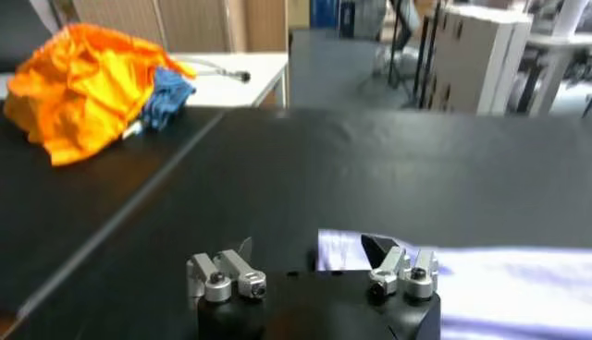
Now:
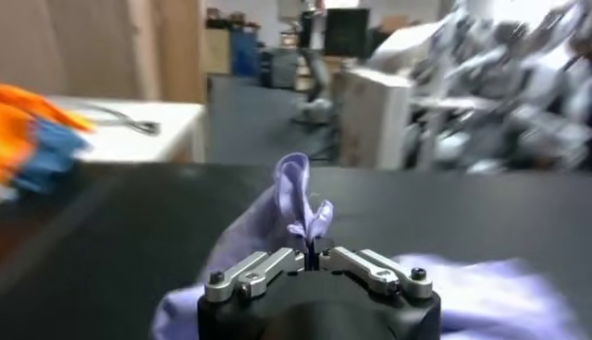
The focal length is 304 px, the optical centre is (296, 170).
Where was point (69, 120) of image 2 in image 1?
[179, 68]
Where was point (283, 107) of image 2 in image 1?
[365, 60]
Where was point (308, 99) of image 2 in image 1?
[393, 49]
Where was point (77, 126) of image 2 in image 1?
[184, 73]
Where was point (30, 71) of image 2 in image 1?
[139, 31]
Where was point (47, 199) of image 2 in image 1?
[165, 134]
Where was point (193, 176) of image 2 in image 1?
[285, 118]
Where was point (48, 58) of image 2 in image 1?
[152, 18]
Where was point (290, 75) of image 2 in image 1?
[373, 24]
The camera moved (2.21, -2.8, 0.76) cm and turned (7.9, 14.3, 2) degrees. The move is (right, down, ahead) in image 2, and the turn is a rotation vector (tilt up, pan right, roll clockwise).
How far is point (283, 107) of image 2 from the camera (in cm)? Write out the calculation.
Same point in image 1: (365, 60)
Lens distortion: small
Without the rotation = (365, 60) rotated by (-7.9, -14.3, -2) degrees = (284, 107)
Disparity in x = 284 - 283 = 1 px, too small to triangulate
Depth ~ 468.3 cm
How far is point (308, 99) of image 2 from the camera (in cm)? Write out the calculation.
Same point in image 1: (393, 49)
Lens distortion: small
Without the rotation = (393, 49) rotated by (-7.9, -14.3, -2) degrees = (308, 98)
Disparity in y = 98 - 99 = -1 px, too small to triangulate
Depth ~ 387.4 cm
